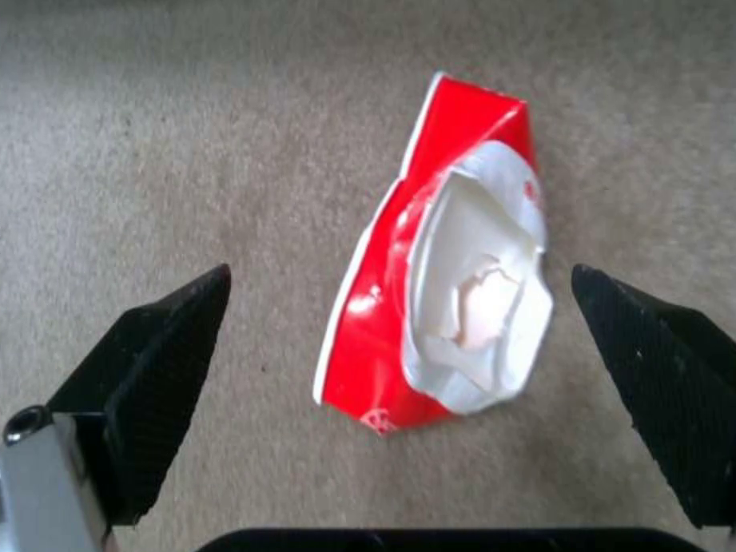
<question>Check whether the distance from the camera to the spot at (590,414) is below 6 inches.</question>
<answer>Nope.</answer>
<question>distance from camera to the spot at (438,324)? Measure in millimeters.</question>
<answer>I'd say 189 millimeters.</answer>
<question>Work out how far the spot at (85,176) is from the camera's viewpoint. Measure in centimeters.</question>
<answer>It's about 33.4 centimeters away.</answer>
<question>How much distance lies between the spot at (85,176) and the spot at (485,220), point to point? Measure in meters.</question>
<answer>Roughly 0.338 meters.</answer>
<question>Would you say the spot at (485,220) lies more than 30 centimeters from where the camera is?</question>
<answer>Nope.</answer>
